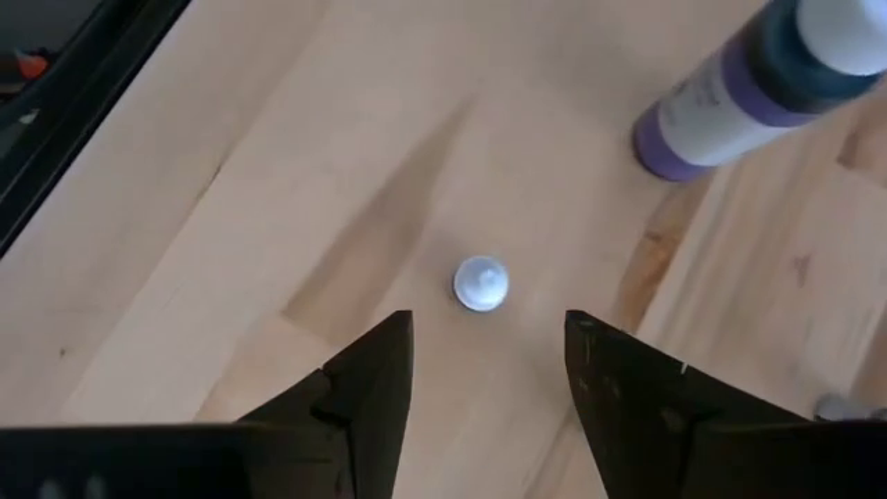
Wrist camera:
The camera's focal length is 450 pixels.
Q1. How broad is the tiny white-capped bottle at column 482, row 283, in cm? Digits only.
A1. 1.7

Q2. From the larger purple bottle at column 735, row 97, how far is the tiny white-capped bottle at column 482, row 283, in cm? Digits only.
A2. 9.2

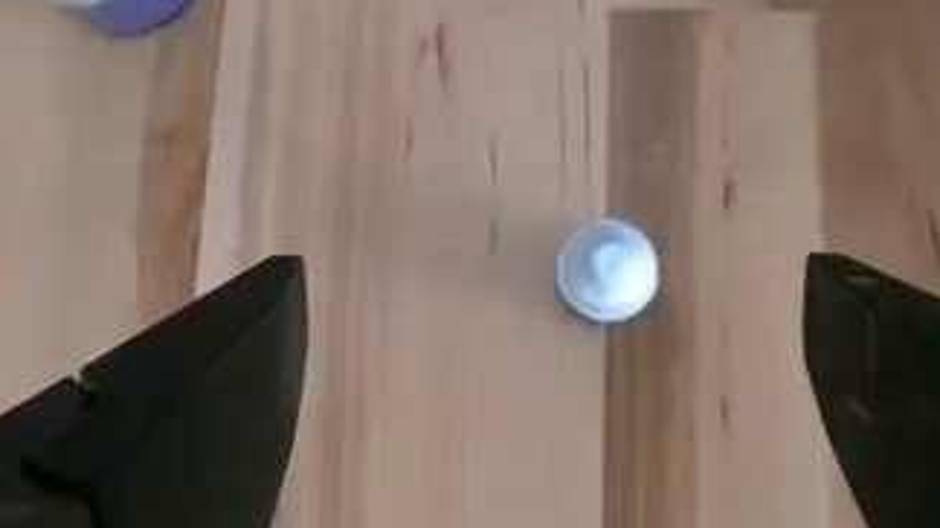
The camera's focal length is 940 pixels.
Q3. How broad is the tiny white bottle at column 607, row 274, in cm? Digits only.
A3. 1.8

